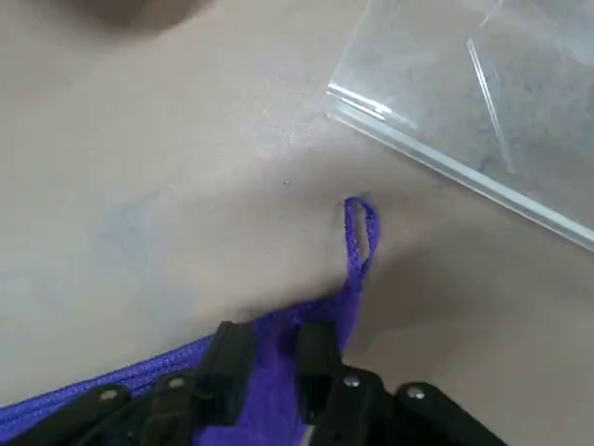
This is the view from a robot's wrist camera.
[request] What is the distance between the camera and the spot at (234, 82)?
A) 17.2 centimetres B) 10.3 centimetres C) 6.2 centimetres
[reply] A)
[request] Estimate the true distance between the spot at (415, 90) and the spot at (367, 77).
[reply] 2.3 centimetres
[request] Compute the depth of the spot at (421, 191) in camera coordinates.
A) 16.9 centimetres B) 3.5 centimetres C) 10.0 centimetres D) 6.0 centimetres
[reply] A)
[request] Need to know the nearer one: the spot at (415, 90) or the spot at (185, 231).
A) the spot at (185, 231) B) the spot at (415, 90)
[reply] B)
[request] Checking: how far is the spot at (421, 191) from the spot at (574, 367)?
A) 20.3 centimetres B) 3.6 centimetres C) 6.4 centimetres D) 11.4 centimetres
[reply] D)
